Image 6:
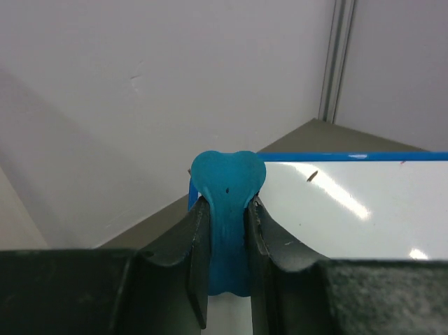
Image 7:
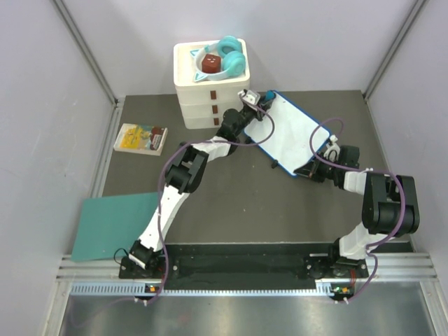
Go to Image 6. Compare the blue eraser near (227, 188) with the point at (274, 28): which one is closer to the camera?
The blue eraser near (227, 188).
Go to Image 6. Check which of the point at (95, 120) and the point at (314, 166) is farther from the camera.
The point at (95, 120).
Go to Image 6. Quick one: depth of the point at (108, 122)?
Approx. 277 mm.
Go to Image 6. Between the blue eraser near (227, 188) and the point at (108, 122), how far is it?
Approx. 202 mm.
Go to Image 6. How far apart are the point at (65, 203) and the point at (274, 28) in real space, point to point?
Approx. 362 mm.
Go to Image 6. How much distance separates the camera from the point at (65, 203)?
Approx. 274 mm.
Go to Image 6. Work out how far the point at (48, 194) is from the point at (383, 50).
Approx. 562 mm.
